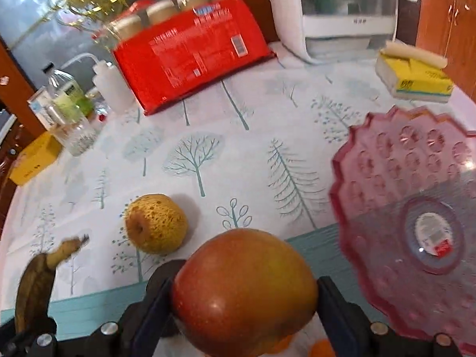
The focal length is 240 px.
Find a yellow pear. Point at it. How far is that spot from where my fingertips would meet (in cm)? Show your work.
Where the fingertips would meet: at (245, 281), depth ≈ 12.9 cm
Yellow pear: at (155, 224), depth ≈ 23.3 cm
Ahead = object depth - fingertip depth = 23.3 - 12.9 = 10.4 cm
Right of the fingertips ≈ -8.9 cm
Down from the fingertips ≈ -2.7 cm
Total distance = sqrt(ahead^2 + right^2 + down^2) = sqrt(10.4^2 + (-8.9)^2 + (-2.7)^2) = 14.0 cm
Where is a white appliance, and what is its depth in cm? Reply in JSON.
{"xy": [338, 21], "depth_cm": 31.1}
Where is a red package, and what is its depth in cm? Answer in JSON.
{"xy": [191, 53], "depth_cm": 36.4}
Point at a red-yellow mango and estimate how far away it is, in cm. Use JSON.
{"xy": [245, 293], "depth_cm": 8.4}
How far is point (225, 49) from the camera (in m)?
0.382
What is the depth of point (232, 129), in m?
0.354
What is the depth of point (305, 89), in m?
0.376
